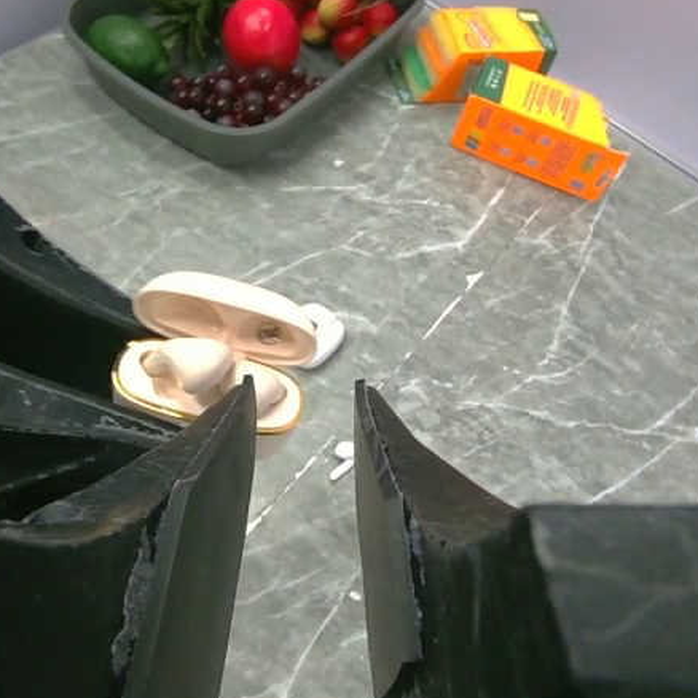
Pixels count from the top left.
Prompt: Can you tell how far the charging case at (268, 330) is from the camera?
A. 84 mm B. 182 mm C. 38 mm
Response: B

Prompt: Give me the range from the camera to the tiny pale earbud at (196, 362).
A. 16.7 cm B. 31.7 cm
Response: A

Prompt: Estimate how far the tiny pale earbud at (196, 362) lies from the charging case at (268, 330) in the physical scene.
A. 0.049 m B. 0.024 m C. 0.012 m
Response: B

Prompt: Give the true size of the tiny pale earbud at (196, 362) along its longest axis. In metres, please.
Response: 0.025 m

